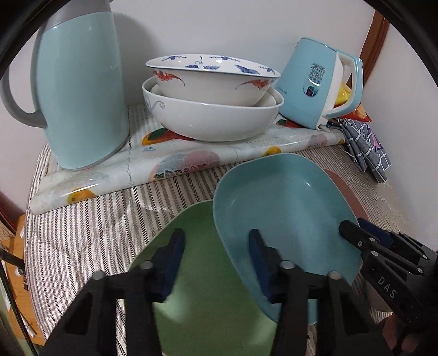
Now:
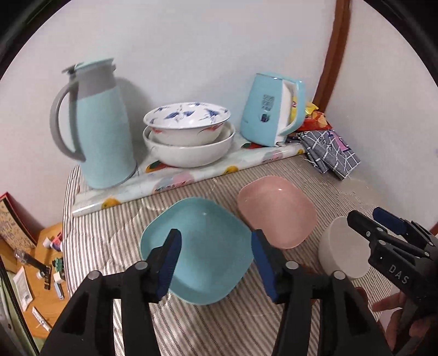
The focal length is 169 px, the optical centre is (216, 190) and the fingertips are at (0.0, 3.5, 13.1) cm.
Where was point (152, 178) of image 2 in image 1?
[152, 156]
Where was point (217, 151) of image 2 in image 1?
[261, 119]
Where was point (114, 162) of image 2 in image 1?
[94, 128]
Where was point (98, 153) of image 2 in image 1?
[69, 113]
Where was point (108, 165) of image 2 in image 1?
[84, 132]
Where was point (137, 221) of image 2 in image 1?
[122, 228]
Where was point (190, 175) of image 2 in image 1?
[214, 155]
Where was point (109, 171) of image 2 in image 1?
[86, 142]
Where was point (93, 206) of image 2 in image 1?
[57, 198]
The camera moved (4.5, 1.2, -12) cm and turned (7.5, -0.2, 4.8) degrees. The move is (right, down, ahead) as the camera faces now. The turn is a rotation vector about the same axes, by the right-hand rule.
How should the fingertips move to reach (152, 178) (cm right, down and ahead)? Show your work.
Match in image 1: (152, 156)
Lens distortion: small
Without the rotation = (152, 156) rotated by (-7.5, 0.2, -4.8) degrees = (152, 184)
Disparity in y = 184 - 178 = 6 px, too small to triangulate
Depth by eye ≈ 29.6 cm
Right of the camera ≈ -11.8 cm
Down from the camera ≈ -2.1 cm
Offset = (right, down, depth) - fingertips = (-11.8, -2.1, 29.6) - (0.0, 3.5, 13.1) = (-11.8, -5.6, 16.5) cm
Would closing now pinch that exact spot? no
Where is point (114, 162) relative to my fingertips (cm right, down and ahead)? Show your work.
Match in image 1: (94, 128)
Lens distortion: too large to triangulate
Depth by eye ≈ 26.6 cm
Right of the camera ≈ -18.7 cm
Down from the camera ≈ -5.2 cm
Offset = (right, down, depth) - fingertips = (-18.7, -5.2, 26.6) - (0.0, 3.5, 13.1) = (-18.7, -8.7, 13.5) cm
Would closing now pinch that exact spot? no
